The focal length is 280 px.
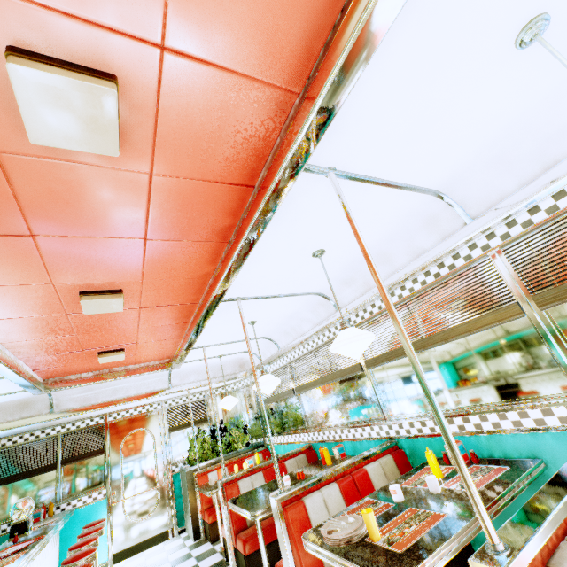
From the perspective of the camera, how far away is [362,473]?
2.96 m

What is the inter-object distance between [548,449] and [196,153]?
3.29 meters

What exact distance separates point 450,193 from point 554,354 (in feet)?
4.85

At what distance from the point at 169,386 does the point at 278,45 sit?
6.32 meters

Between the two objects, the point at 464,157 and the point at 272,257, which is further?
the point at 272,257

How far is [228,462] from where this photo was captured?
6.01 meters

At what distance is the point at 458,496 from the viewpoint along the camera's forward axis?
79.4 inches

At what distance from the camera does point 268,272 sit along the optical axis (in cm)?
302

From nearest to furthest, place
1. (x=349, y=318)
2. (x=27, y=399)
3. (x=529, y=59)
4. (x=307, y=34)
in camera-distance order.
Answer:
(x=307, y=34) < (x=529, y=59) < (x=349, y=318) < (x=27, y=399)

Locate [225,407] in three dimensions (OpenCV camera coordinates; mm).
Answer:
(-1134, 2415, 5539)

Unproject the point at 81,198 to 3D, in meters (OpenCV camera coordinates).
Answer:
(-1.21, -0.51, 1.70)

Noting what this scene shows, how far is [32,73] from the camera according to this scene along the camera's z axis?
1.03 m

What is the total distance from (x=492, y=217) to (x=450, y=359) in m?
1.40

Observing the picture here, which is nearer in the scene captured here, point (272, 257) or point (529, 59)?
point (529, 59)

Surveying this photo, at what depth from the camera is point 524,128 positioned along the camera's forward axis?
1974 millimetres

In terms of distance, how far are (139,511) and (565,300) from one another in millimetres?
7756

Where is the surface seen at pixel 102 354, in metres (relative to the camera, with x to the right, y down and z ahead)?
(-2.64, 1.04, 4.13)

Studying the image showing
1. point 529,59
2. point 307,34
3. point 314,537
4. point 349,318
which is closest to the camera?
point 307,34

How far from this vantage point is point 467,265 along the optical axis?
2.59m

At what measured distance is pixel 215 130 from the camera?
1.52m

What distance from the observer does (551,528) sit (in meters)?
1.19

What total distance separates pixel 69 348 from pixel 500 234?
16.4 ft

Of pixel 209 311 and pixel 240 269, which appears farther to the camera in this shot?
pixel 209 311
